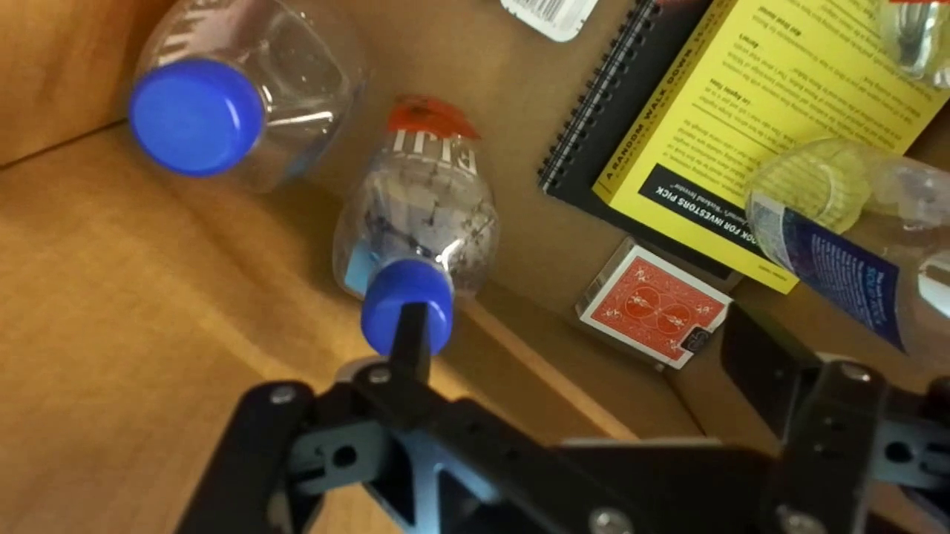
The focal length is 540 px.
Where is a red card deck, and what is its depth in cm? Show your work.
Position in the image: (653, 305)
Endpoints: (630, 346), (677, 267)
Span in pixels = √((677 - 630)² + (346 - 267)²) = 92 px
Physical span ≈ 6.6 cm
Depth = focal length · physical span / span in pixels = 540 · 6.6 / 92 = 38.7 cm
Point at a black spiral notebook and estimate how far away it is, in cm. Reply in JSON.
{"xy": [594, 141], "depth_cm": 32.9}
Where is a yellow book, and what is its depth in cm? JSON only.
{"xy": [742, 126], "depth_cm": 29.9}
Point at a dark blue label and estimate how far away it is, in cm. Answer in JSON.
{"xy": [853, 259], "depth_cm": 22.6}
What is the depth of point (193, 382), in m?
0.166
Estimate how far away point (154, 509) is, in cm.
12.8
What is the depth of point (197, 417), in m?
0.156
